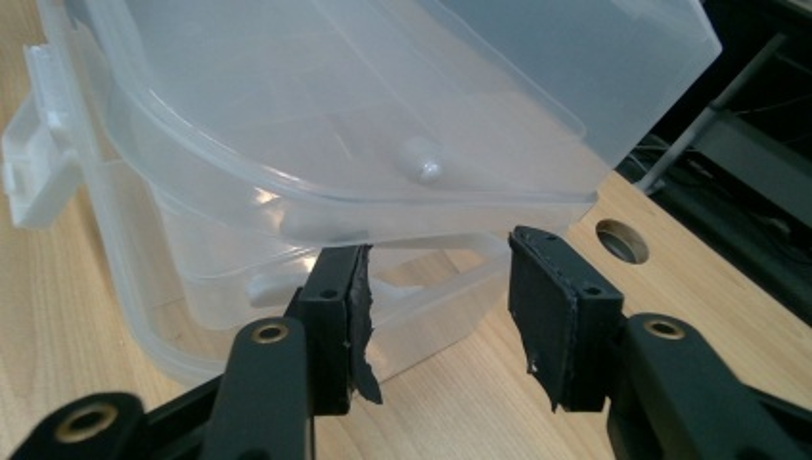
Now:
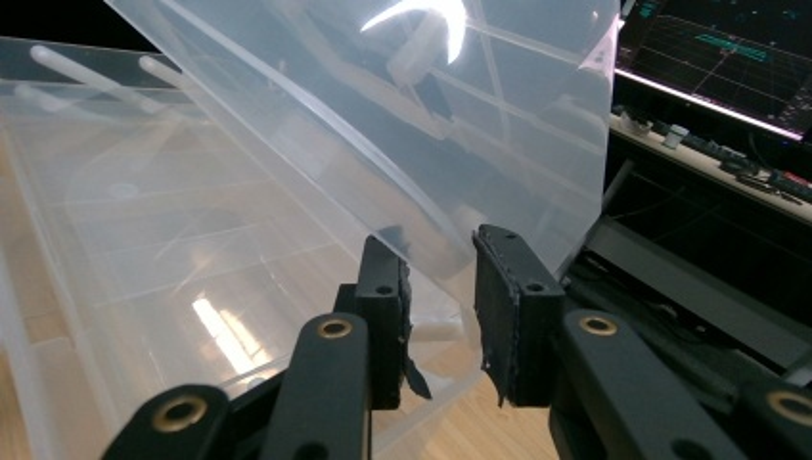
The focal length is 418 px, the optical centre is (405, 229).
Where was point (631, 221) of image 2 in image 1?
[758, 119]
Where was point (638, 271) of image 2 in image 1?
[753, 178]
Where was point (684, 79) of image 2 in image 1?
out of view
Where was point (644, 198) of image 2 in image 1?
[785, 90]
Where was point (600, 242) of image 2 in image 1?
[711, 142]
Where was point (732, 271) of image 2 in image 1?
out of view
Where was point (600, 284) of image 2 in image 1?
[700, 191]
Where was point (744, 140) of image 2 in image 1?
out of view
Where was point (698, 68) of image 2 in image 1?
out of view
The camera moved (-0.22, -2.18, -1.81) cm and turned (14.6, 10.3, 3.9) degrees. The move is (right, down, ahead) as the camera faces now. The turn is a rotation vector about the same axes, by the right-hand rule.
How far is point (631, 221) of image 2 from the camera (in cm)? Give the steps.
In image 1: (758, 119)
Lens distortion: small
Corrected for the turn = (758, 119) rotated by (-14.6, -10.3, -3.9) degrees = (632, 217)
Parallax in y = 217 - 221 = -4 px, too small to triangulate
Depth by eye: about 172.4 cm
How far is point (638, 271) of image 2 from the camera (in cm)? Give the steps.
In image 1: (753, 178)
Lens distortion: small
Corrected for the turn = (753, 178) rotated by (-14.6, -10.3, -3.9) degrees = (640, 267)
Parallax in y = 267 - 271 = -4 px, too small to triangulate
Depth by eye: about 153.3 cm
